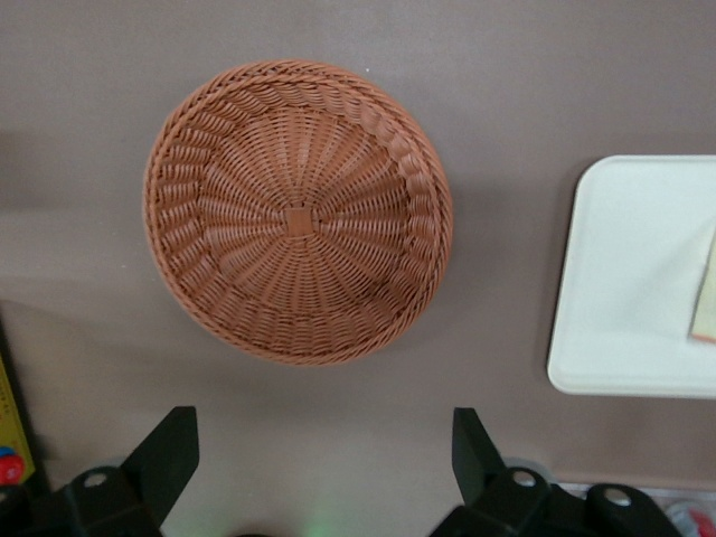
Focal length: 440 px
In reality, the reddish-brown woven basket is 286 mm wide.
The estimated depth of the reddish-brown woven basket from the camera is 443 mm.
